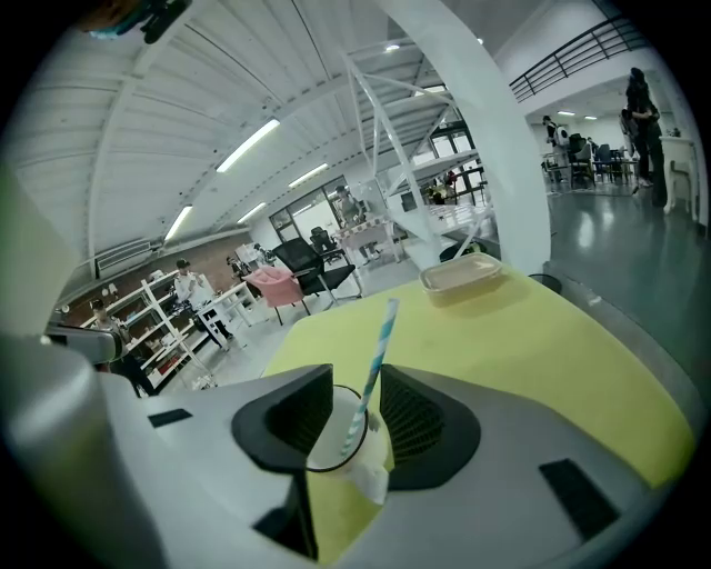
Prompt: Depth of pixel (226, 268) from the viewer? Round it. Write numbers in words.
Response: four hundred seventy-nine centimetres

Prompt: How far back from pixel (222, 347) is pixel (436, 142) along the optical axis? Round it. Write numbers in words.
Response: one hundred ninety-two centimetres

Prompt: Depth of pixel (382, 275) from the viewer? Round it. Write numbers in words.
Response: two hundred forty-five centimetres

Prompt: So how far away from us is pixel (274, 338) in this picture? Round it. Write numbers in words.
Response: two hundred three centimetres

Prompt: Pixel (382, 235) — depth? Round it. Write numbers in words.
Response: two hundred fifty-seven centimetres

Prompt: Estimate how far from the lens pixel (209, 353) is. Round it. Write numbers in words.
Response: two hundred forty-six centimetres

